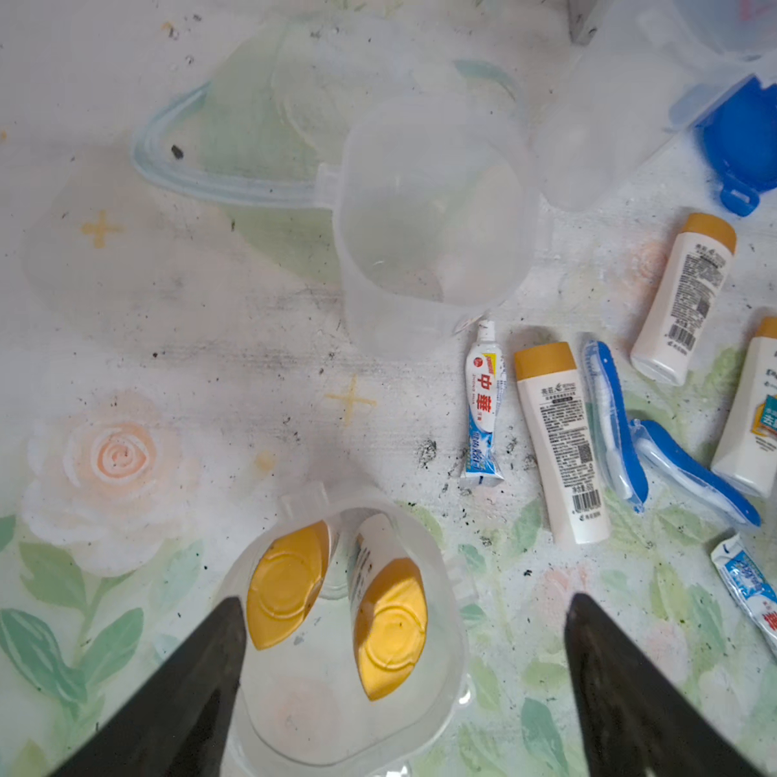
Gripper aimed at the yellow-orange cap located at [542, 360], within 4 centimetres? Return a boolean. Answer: false
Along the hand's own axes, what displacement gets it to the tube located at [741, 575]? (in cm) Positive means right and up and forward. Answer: (+22.4, -15.7, +14.3)
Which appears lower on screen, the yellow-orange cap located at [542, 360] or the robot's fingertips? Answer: the robot's fingertips
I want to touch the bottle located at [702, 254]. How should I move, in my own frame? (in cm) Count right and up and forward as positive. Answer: (+20.5, +2.2, +24.6)
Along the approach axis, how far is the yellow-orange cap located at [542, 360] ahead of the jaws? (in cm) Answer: 19.1
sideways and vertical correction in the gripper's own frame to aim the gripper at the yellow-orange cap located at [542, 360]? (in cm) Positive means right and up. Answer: (+8.5, -2.9)
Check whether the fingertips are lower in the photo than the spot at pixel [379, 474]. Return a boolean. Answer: true
